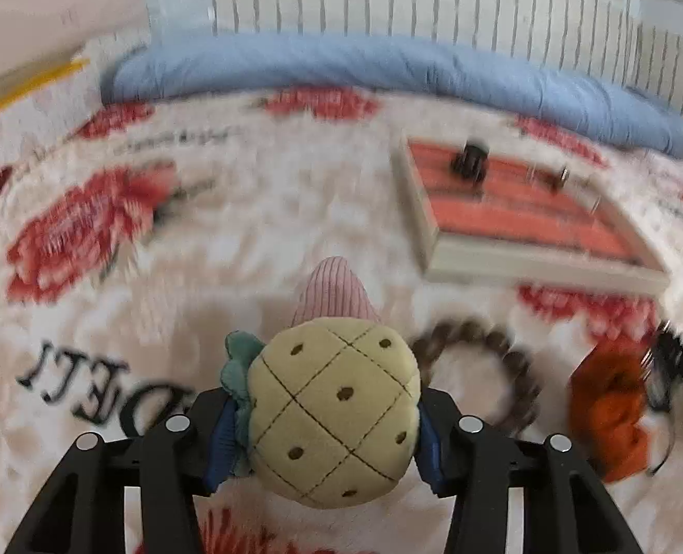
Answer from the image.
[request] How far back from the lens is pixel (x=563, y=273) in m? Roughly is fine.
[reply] 0.23 metres
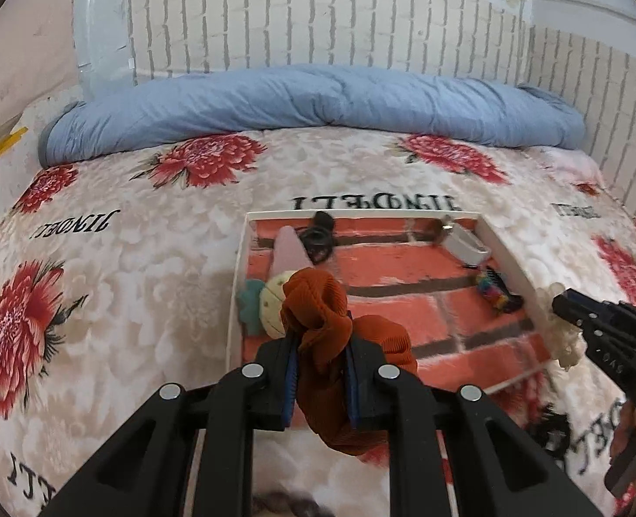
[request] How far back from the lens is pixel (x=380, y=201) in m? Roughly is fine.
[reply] 0.40 metres
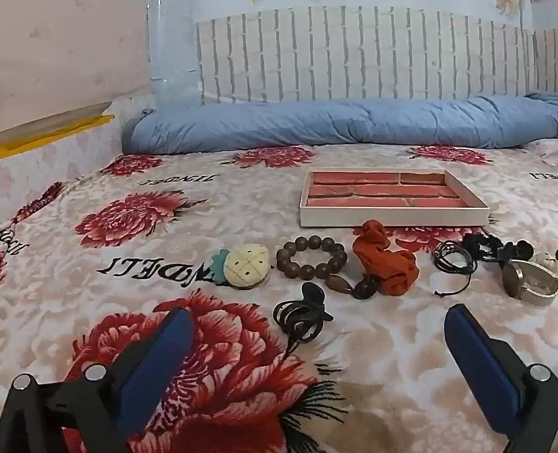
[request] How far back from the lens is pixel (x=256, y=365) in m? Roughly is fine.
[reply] 0.25 metres
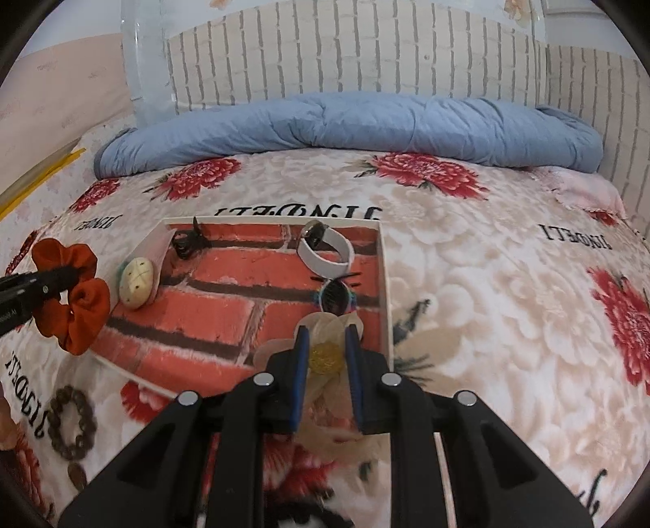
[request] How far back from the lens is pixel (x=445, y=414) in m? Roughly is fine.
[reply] 0.06 metres
